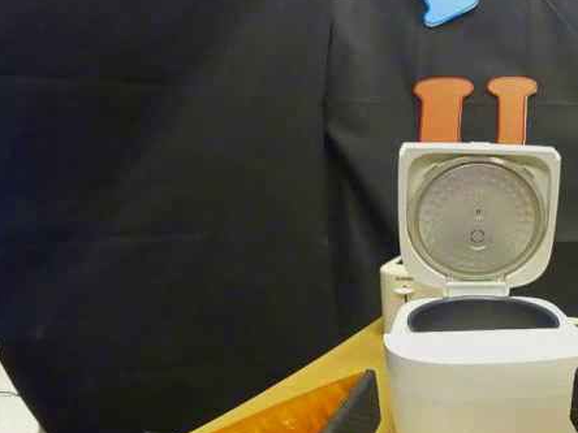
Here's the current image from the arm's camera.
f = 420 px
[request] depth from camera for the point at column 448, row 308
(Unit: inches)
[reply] 21.1 in or so.
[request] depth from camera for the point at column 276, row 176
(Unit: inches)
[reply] 39.4 in or so.
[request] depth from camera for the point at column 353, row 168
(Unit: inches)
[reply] 41.3 in or so.
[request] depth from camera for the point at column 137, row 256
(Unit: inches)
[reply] 32.8 in or so.
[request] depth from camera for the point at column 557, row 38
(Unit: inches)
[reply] 30.1 in or so.
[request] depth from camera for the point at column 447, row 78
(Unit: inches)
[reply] 37.0 in or so.
